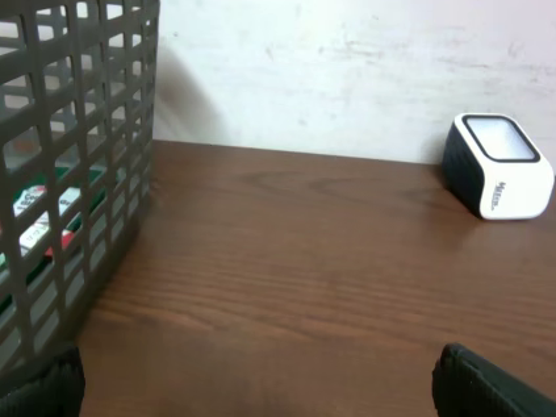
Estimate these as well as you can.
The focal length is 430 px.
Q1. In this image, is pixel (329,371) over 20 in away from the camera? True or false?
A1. False

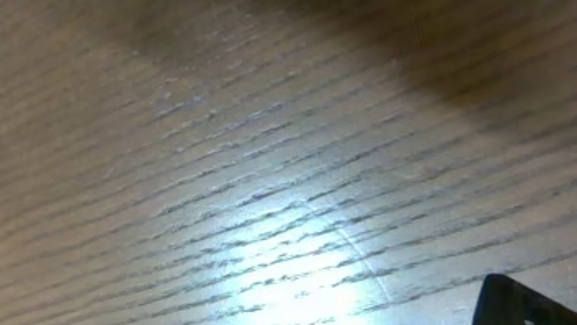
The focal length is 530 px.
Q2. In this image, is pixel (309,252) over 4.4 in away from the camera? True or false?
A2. True

